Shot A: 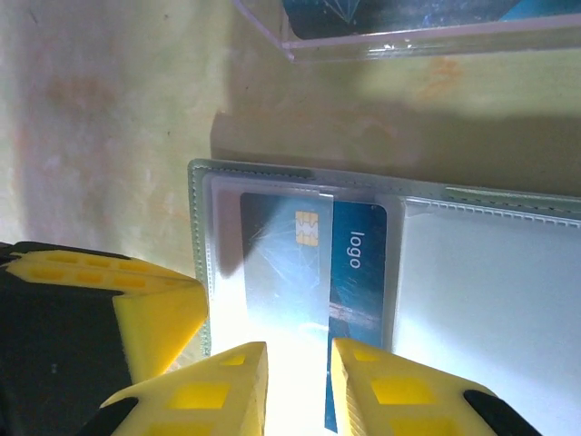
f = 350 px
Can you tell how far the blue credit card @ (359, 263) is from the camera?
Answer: 10.8 cm.
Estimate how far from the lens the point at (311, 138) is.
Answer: 11.9 cm.
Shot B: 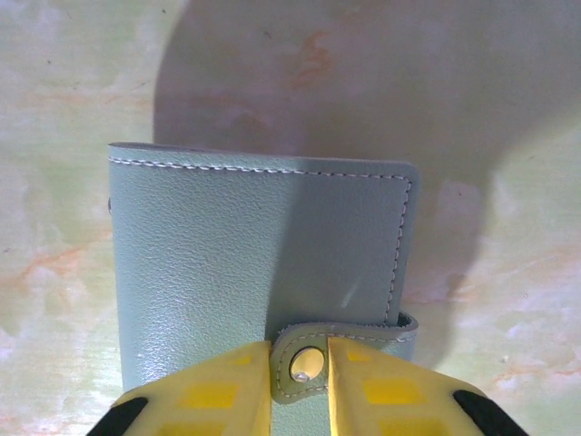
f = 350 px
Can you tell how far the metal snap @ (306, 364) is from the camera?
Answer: 8.8 cm.
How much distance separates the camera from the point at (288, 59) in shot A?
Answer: 11.7 cm.
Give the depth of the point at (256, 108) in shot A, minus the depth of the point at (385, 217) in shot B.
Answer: 4.4 cm.
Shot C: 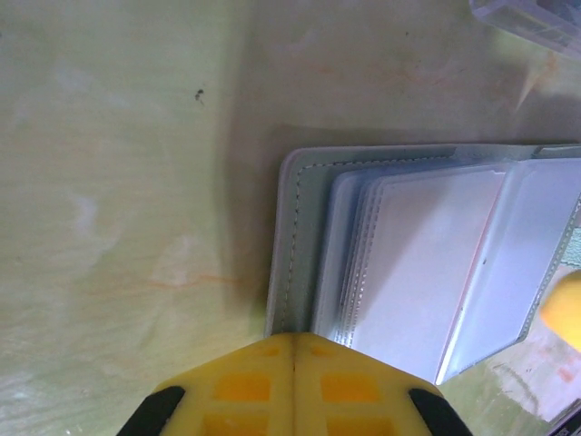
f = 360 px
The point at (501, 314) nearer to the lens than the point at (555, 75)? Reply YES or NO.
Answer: NO.
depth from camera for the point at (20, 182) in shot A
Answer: 28.0 cm.
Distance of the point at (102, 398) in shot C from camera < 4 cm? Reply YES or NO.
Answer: NO.
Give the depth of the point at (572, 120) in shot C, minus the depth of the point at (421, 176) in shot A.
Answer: 3.9 cm.
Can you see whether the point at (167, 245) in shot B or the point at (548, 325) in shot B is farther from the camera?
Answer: The point at (548, 325) in shot B.
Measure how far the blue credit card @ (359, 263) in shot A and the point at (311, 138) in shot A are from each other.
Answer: 4.4 cm.
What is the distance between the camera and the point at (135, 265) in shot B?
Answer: 8.5 cm.
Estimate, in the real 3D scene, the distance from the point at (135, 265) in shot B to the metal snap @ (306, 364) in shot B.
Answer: 4.9 cm.
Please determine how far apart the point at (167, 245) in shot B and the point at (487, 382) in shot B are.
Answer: 11.2 cm.
